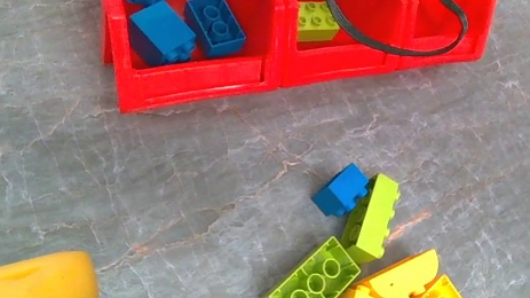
Query: Suppose an object were set at the exact midpoint of the blue brick at (160, 38) and the green brick at (303, 296). Would it show up right of the blue brick at (160, 38) in the image?
Result: yes
Query: Which way, left or right in the camera view, would the blue brick at (160, 38) need to slide to close the horizontal gap with the green brick at (303, 296)?
Result: right
